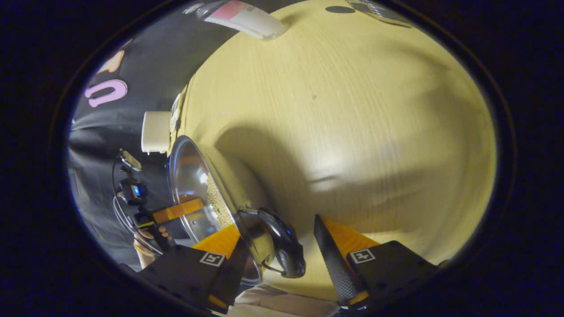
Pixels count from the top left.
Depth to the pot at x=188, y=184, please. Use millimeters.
243 mm

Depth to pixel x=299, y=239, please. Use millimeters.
150 mm

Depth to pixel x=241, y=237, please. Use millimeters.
89 mm

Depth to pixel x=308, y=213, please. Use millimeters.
141 mm

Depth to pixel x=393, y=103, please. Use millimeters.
86 mm

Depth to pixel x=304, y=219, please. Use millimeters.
144 mm

